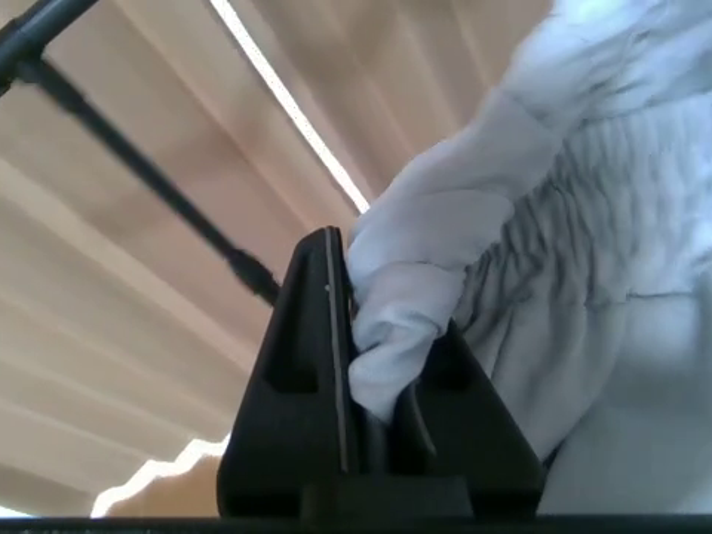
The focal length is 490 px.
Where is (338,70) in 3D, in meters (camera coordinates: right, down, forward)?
(-0.025, -0.268, 0.652)

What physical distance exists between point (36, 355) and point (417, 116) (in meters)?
0.853

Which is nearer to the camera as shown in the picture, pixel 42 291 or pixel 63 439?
pixel 42 291

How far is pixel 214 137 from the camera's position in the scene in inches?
27.44

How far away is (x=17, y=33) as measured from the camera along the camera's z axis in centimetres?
28.6

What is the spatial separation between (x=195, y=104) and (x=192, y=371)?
630 millimetres

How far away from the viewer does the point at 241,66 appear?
0.609 metres

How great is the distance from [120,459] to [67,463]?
14.2cm

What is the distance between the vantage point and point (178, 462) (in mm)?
1343

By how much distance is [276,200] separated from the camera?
31.74 inches

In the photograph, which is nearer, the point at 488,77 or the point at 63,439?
the point at 488,77

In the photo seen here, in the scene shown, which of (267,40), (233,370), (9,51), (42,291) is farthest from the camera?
(233,370)

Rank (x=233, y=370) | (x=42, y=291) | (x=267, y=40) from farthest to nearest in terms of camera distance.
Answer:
(x=233, y=370) → (x=42, y=291) → (x=267, y=40)

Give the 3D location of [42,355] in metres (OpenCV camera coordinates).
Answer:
(-0.631, 0.177, 0.911)

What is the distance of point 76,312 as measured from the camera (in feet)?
2.790

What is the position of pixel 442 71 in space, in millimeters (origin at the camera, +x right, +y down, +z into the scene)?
(119, -275, 688)

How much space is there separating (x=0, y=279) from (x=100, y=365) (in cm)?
28.7

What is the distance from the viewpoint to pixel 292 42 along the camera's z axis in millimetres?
604

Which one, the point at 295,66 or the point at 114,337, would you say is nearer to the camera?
the point at 295,66

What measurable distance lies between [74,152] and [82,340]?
0.422 m

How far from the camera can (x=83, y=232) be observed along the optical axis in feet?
2.412

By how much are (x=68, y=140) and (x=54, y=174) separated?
2.26 inches

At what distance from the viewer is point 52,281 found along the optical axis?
793 millimetres
